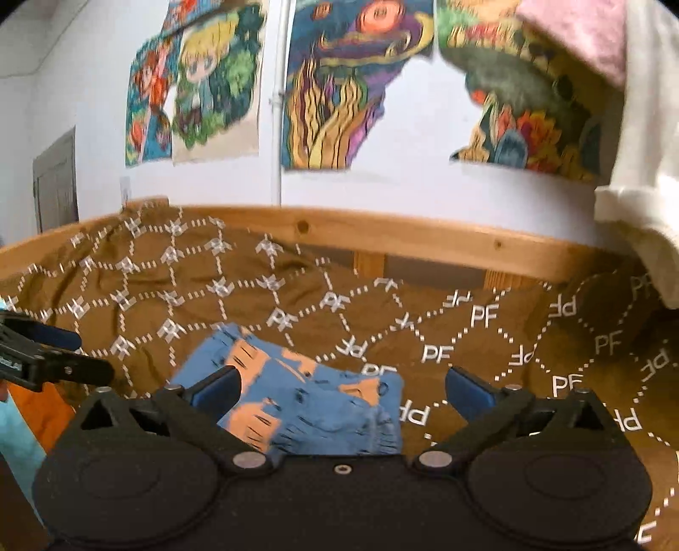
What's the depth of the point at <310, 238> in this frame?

roughly 48.5 centimetres

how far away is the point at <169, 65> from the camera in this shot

roughly 55.2 centimetres

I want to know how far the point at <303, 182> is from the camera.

roughly 53.5 centimetres

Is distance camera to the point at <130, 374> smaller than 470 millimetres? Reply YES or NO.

YES

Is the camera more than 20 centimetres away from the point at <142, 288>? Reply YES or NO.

YES

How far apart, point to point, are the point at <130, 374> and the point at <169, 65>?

roughly 73.5 centimetres

